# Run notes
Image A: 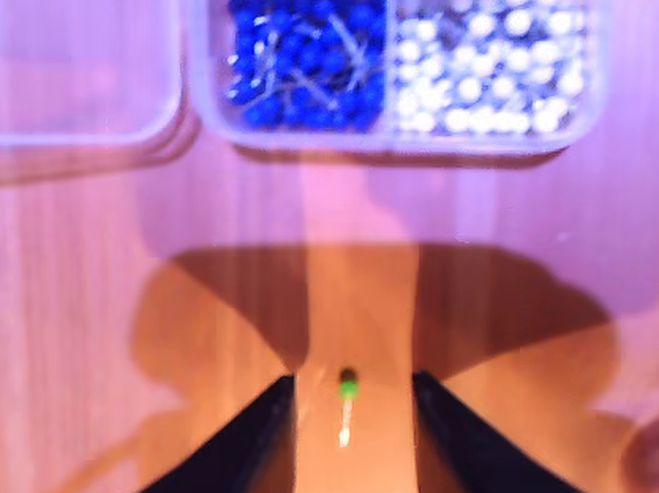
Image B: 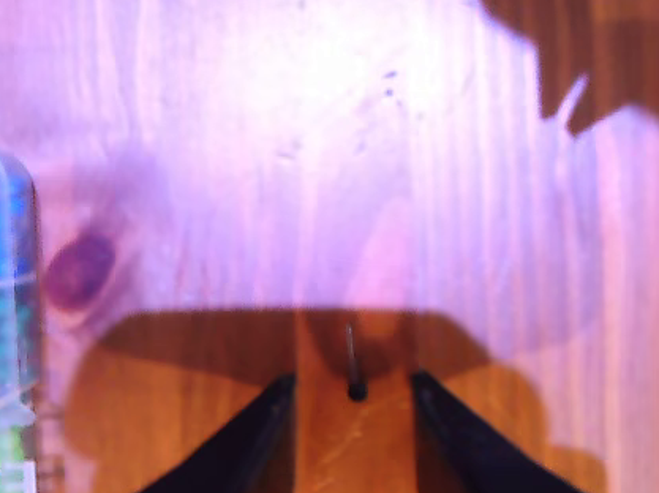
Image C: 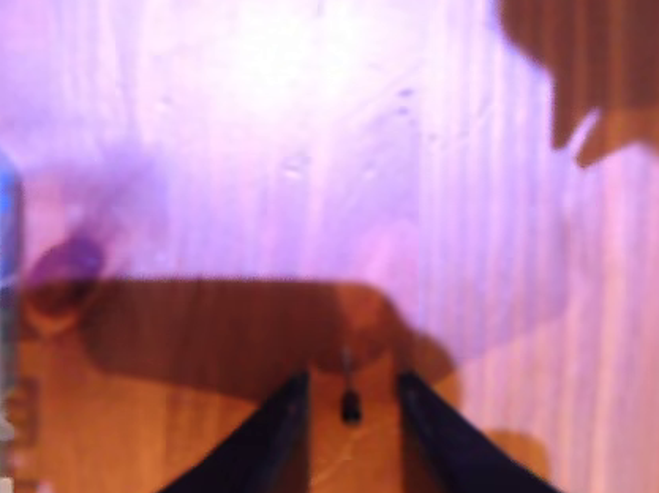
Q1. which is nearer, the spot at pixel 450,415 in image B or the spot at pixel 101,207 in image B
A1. The spot at pixel 450,415 in image B

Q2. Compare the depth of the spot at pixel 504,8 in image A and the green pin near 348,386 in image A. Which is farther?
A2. The green pin near 348,386 in image A

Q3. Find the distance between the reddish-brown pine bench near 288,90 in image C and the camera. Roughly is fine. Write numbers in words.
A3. Thirteen centimetres

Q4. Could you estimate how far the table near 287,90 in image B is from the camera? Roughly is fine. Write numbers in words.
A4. Fourteen centimetres

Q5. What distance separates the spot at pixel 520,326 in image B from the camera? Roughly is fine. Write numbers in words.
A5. Fourteen centimetres

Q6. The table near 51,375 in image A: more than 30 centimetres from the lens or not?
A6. No

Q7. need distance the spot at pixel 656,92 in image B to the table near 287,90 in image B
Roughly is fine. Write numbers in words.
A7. Seven centimetres

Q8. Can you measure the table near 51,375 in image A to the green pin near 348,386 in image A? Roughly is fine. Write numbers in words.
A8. Six centimetres

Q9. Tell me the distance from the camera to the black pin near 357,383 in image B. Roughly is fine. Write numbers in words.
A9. Fourteen centimetres

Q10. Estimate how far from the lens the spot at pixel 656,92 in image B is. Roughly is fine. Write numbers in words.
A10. Thirteen centimetres

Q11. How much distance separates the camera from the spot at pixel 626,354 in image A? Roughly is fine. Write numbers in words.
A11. Thirteen centimetres

